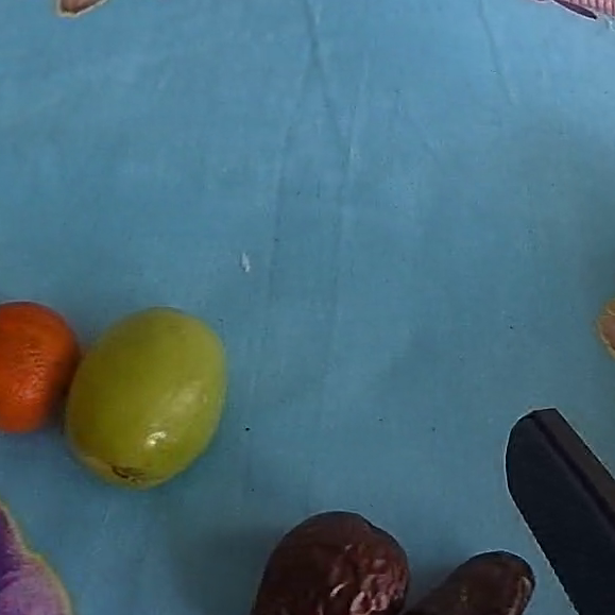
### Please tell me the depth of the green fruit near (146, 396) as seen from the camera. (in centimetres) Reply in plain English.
Approximately 15.4 cm.

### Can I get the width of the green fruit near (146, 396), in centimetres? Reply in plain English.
Approximately 3.8 cm.

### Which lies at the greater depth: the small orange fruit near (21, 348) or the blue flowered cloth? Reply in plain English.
The blue flowered cloth is further.

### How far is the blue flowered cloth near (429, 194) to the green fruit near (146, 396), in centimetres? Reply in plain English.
They're about 13.2 cm apart.

